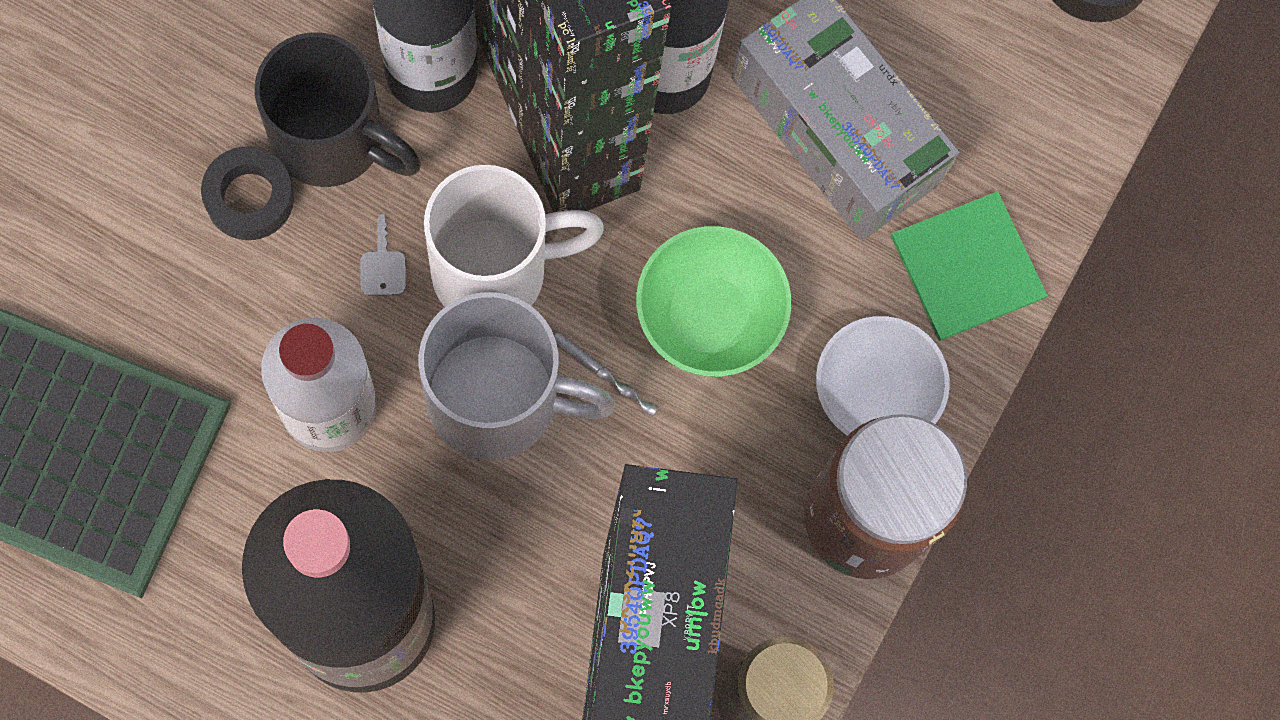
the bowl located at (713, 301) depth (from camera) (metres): 1.38
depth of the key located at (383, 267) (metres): 1.38
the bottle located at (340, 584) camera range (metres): 1.05
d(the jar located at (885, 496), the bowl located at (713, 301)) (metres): 0.22
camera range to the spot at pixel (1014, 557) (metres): 2.03
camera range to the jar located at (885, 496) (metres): 1.22
